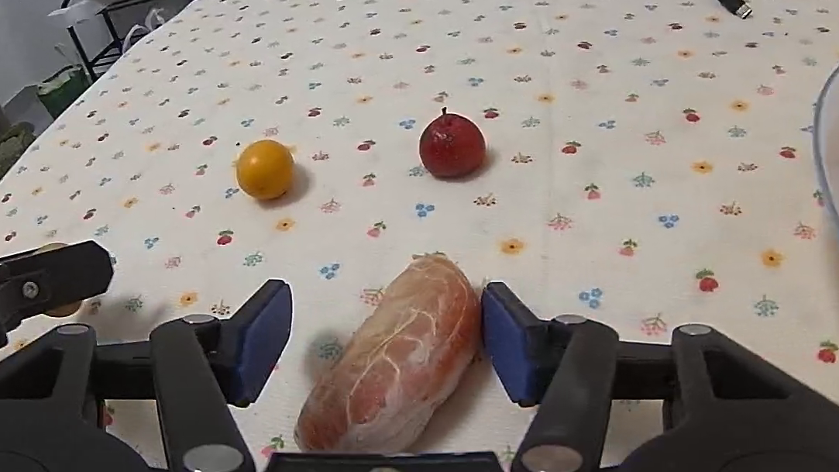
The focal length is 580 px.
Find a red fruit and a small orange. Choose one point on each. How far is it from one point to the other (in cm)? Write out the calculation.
Red fruit: at (452, 142), depth ≈ 21.7 cm
Small orange: at (266, 166), depth ≈ 23.1 cm
Difference across the image ≈ 7.3 cm
Depth difference = 23.1 - 21.7 = 1.4 cm
Straight-line distance = √(difference across the image² + depth difference²) = √(7.3² + 1.4²) = 7.4 cm
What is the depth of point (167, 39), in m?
0.438
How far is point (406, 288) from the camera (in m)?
0.135
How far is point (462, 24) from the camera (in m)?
0.334
